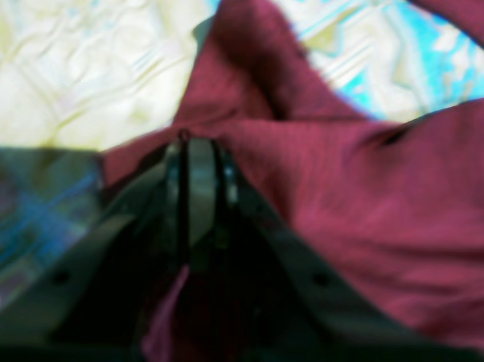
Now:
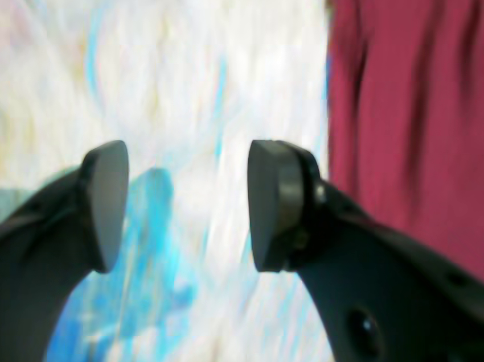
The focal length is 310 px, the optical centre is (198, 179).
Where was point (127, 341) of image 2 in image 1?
out of view
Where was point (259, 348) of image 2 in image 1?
out of view
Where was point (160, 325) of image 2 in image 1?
out of view
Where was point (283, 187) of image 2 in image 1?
moved
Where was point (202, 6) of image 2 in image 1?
out of view
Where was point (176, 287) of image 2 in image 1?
out of view
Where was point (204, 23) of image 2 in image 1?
out of view
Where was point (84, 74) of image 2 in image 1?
out of view
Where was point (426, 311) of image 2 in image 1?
on the gripper
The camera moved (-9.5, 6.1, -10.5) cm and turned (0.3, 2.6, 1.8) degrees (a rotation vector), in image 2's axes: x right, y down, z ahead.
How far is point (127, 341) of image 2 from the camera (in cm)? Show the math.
In image 1: out of view, so can't triangulate
Estimated depth ≈ 18.2 cm
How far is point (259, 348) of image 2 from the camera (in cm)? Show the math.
In image 1: out of view, so can't triangulate
Estimated depth ≈ 20.9 cm
